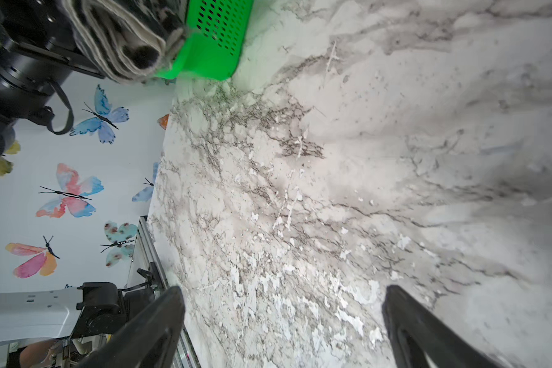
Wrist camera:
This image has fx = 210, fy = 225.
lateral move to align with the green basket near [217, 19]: 0.088m left
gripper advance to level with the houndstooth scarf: 0.205m
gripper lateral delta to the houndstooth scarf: 0.164m left
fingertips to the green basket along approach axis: 0.295m
